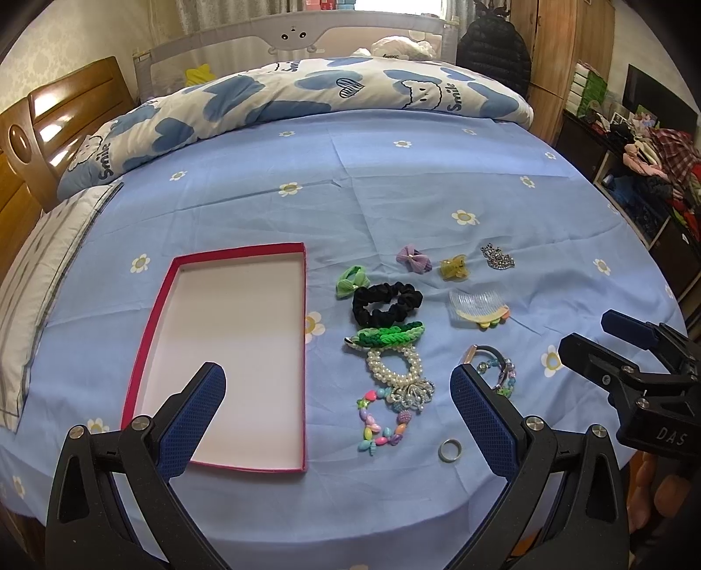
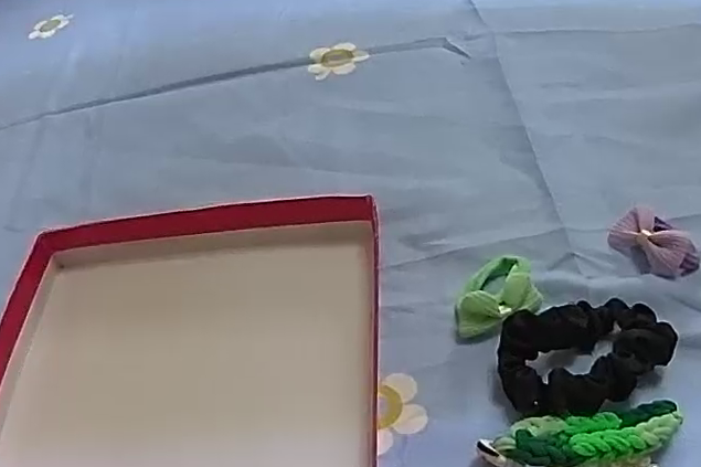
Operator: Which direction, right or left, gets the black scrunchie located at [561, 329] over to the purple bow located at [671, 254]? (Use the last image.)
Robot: right
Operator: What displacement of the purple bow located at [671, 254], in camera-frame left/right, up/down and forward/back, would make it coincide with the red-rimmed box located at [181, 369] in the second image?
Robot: left by 0.25 m; down by 0.06 m; back by 0.02 m
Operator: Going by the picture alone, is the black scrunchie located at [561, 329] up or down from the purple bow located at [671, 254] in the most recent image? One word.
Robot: down
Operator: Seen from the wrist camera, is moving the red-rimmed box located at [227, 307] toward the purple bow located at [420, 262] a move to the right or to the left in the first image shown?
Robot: right
